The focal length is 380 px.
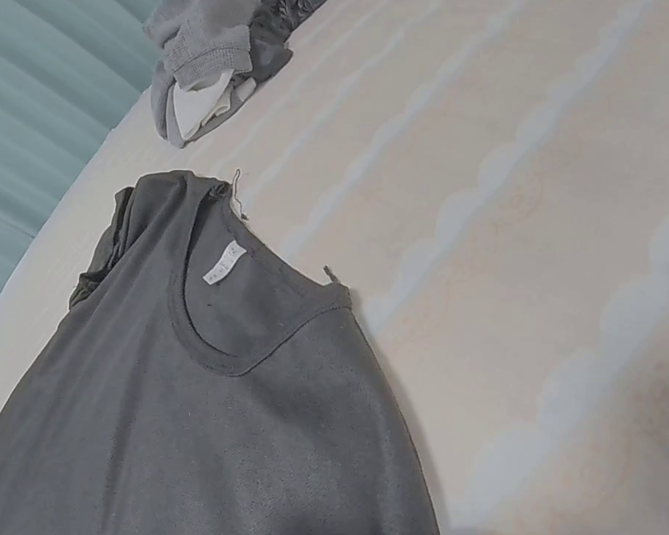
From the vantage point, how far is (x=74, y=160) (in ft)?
4.52

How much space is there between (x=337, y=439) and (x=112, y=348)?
219mm

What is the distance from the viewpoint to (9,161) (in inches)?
48.58

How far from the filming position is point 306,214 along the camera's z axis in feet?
0.73

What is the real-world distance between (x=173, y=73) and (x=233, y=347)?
32.9 centimetres

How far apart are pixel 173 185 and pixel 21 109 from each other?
1.47m

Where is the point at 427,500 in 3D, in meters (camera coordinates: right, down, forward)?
(0.031, 0.068, 0.103)

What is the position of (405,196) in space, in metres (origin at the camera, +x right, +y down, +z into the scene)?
(0.034, -0.033, 0.187)

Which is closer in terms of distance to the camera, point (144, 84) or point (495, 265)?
point (495, 265)

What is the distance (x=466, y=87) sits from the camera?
0.21 meters

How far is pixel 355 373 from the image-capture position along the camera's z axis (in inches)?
5.53

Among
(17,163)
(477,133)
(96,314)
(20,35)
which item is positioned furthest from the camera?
(17,163)

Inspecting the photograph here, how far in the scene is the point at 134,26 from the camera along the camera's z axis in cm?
129.0

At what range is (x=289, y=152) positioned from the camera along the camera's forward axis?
0.28 meters

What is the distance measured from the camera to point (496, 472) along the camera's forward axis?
0.10 metres

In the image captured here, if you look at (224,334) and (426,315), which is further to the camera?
(224,334)

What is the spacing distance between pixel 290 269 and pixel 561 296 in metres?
0.13

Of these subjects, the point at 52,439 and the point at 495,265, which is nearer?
the point at 495,265

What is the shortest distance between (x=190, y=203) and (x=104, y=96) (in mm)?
1461

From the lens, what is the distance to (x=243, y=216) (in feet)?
0.86

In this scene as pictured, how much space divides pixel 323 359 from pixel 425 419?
0.05m

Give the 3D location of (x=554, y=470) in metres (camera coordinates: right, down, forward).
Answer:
(0.064, 0.052, 0.093)

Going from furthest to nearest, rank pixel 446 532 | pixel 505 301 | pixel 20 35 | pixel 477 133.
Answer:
pixel 20 35
pixel 477 133
pixel 505 301
pixel 446 532
